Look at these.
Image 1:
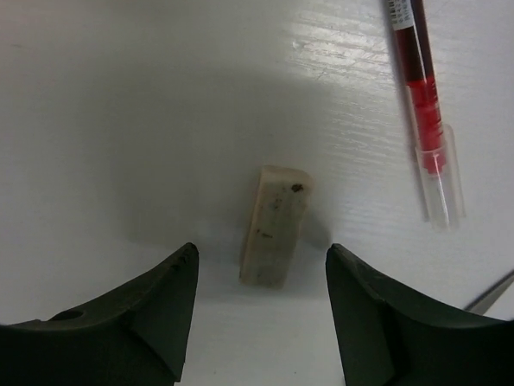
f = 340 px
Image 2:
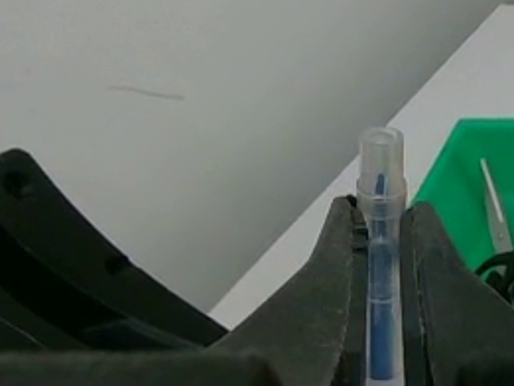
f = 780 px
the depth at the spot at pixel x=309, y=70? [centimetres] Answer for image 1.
12.0

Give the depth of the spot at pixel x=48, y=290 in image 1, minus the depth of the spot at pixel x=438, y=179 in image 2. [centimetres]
-39.5

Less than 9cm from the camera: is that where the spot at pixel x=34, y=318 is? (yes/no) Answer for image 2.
No

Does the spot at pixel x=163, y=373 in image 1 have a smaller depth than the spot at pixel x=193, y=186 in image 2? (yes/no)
Yes

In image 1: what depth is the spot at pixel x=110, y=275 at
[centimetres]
15.9

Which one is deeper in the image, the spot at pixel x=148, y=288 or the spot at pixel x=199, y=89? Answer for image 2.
spot at pixel x=199, y=89

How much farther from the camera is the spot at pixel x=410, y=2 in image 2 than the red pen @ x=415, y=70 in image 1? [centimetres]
77.2

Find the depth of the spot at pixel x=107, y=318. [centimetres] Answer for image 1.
7.1

